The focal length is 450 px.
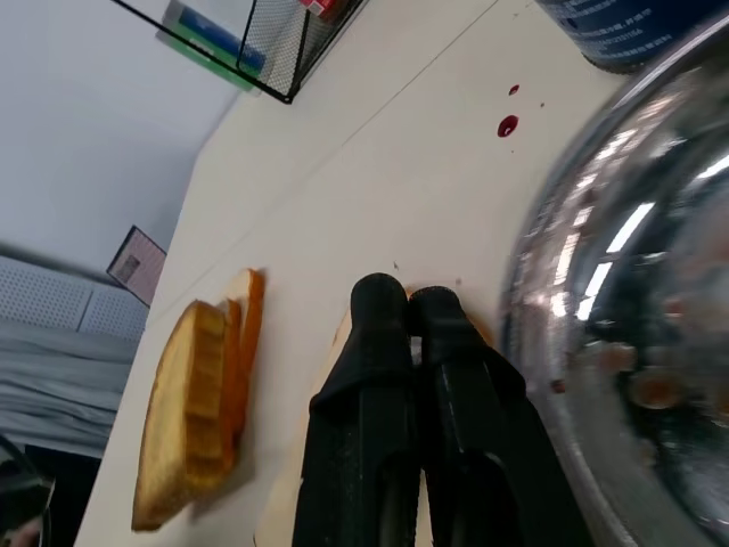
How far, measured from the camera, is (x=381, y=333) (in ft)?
0.254

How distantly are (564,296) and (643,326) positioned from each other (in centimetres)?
1.9

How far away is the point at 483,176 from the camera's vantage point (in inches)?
7.34

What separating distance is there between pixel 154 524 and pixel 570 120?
328 mm

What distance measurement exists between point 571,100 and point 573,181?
0.057 m

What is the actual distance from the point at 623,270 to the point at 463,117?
0.406 ft

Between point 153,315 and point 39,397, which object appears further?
point 39,397

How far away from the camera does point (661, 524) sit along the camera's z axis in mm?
89

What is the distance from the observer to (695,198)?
0.366 ft

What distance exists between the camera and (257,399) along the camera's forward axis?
0.286 meters

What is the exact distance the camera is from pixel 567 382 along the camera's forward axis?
0.113 metres

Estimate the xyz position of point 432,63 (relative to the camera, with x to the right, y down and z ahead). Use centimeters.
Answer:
(4.2, -12.3, 26.0)

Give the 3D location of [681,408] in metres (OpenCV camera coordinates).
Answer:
(0.072, 0.030, 0.099)

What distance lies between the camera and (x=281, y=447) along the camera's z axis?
0.242 m

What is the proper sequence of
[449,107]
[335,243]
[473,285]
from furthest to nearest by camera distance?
1. [335,243]
2. [449,107]
3. [473,285]

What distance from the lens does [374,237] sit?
24.1cm

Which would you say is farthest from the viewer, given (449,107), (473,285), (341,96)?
(341,96)

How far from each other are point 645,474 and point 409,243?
0.136 m

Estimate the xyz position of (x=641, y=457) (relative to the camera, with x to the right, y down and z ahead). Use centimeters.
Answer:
(6.3, 4.0, 9.8)

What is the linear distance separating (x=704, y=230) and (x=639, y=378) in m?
0.040

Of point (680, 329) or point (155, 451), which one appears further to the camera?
point (155, 451)

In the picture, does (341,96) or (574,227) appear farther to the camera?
(341,96)

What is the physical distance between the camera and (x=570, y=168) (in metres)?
0.124
